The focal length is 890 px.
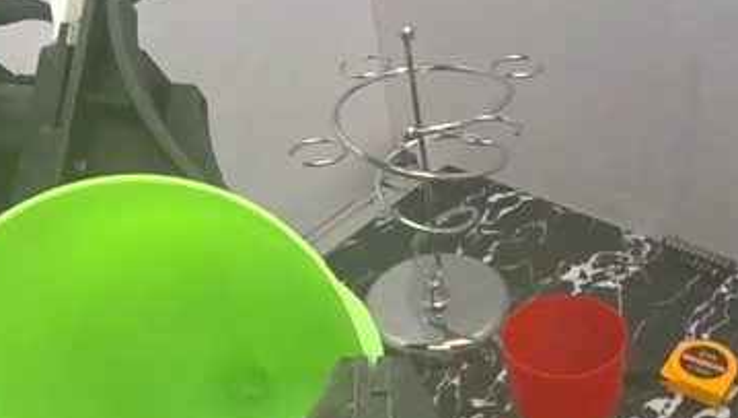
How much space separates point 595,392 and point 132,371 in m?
0.447

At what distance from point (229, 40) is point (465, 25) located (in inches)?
9.91

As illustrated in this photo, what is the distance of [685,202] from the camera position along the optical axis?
34.52 inches

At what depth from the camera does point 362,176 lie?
1138mm

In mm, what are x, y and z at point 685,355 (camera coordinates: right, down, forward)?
(276, 127, 763)

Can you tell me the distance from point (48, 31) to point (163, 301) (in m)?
0.659

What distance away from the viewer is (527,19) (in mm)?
908

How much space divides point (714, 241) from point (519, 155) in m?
0.235

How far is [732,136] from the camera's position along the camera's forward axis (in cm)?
80.7

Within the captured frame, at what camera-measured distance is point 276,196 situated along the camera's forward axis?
3.408 ft

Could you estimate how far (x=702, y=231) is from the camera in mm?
880

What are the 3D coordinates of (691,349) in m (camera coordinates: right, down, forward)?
(0.282, 0.122, 0.766)

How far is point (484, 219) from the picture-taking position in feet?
3.250

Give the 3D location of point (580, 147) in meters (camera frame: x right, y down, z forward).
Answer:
(0.223, -0.064, 0.940)

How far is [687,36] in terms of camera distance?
791 millimetres

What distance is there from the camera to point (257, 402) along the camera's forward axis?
19.5 cm

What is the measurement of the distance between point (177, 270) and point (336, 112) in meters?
0.916
